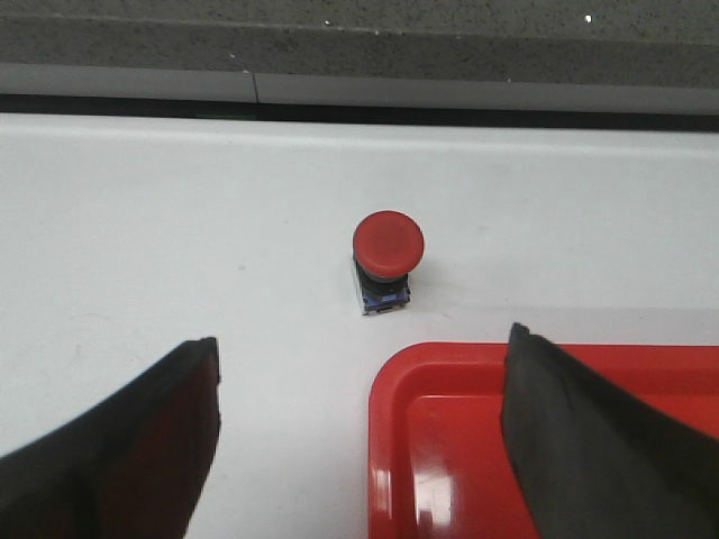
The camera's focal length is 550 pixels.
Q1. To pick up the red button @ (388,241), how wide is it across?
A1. roughly 3.8cm

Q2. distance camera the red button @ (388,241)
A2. About 29.1cm from the camera.

